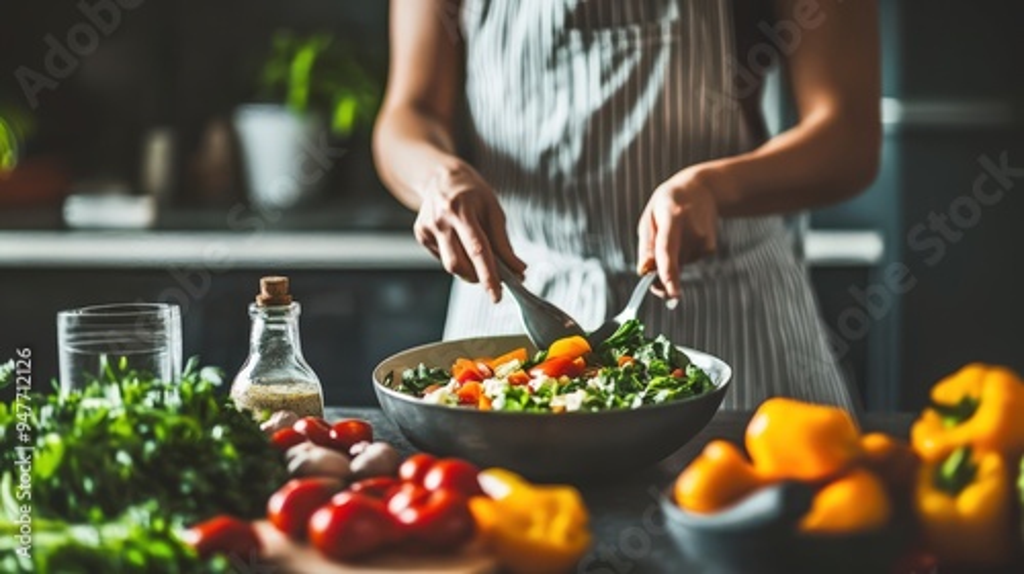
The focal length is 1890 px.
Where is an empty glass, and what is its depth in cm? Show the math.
Location: (119, 343)
Edge pixels: (58, 347), (181, 337)
Size in the image = sqrt((181 - 58)^2 + (347 - 337)^2) = 123 px
Physical size: about 10.1 cm
Depth = focal length * physical size / size in the image = 1890 * 10.1 / 123 = 155.2 cm
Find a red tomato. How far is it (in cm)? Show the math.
Location: (351, 527)
Edge pixels: (310, 531), (394, 521)
Size in the image = sqrt((394 - 310)^2 + (531 - 521)^2) = 85 px
Physical size: about 5.9 cm
Depth = focal length * physical size / size in the image = 1890 * 5.9 / 85 = 131.2 cm
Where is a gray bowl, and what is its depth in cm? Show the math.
Location: (545, 431)
Edge pixels: (381, 406), (697, 431)
Size in the image = sqrt((697 - 381)^2 + (431 - 406)^2) = 317 px
Physical size: about 24.8 cm
Depth = focal length * physical size / size in the image = 1890 * 24.8 / 317 = 147.9 cm
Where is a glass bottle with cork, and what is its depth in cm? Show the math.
Location: (277, 357)
Edge pixels: (271, 277), (281, 408)
Size in the image = sqrt((281 - 271)^2 + (408 - 277)^2) = 131 px
Physical size: about 11.4 cm
Depth = focal length * physical size / size in the image = 1890 * 11.4 / 131 = 164.5 cm
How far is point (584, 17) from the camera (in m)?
2.093
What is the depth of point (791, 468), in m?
1.326
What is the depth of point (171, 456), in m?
1.393
